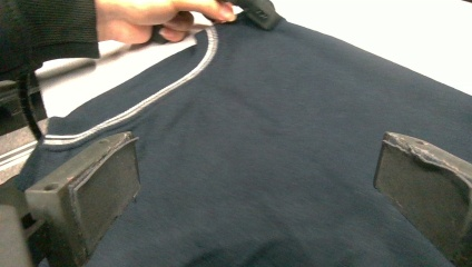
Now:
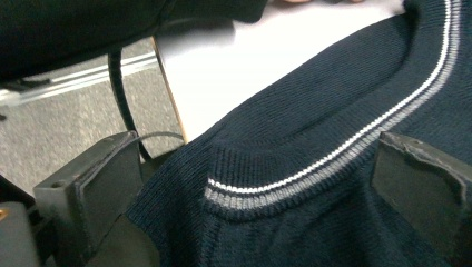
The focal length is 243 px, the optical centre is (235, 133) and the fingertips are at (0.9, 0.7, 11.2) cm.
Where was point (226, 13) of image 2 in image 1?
[73, 53]
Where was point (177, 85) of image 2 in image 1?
[51, 103]
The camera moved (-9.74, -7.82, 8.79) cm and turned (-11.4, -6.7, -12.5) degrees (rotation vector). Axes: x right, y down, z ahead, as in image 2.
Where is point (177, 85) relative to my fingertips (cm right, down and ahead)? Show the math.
Match in image 1: (51, 103)
Lens distortion: small
With the camera's turn undone = (51, 103) rotated by (11.4, 6.7, 12.5) degrees = (98, 20)
Parallax in x = 98 - 177 = -79 px
Pixels from centre = 98 - 235 = -137 px
Depth = (focal length * move right - pixels from centre * move ahead) / parallax = (243 * (-9.74) - (-137) * 8.79) / (-79) = (-2366.82 - (-1204.23)) / (-79) = -1162.59 / (-79) = 14.7 cm
Right of the camera = (x - centre x) * depth / focal length = (177 - 235) * 14.7 / 243 = -3.5 cm
Down from the camera = (y - centre y) * depth / focal length = (85 - 133) * 14.7 / 243 = -2.9 cm
Offset = (right, down, depth) - fingertips = (-3.5, -2.9, 14.7) - (0.9, 0.7, 11.2) = (-4.4, -3.6, 3.5) cm
Would closing now pinch that exact spot? no
